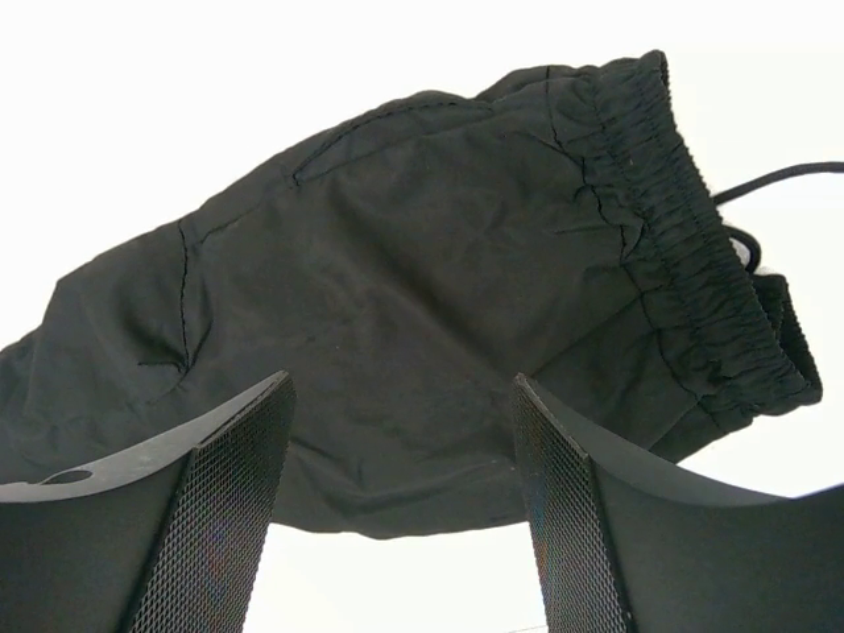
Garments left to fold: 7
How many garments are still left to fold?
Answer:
There are 7 garments left to fold.
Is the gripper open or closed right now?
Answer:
It's open.
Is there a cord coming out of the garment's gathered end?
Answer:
Yes, a dark cord sticks out of the gathered end.
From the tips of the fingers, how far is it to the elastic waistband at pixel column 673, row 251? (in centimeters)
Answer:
14.2cm
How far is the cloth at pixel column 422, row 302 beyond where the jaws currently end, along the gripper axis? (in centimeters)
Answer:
9.9cm
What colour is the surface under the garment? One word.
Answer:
White
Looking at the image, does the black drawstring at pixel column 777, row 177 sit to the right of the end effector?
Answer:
Yes
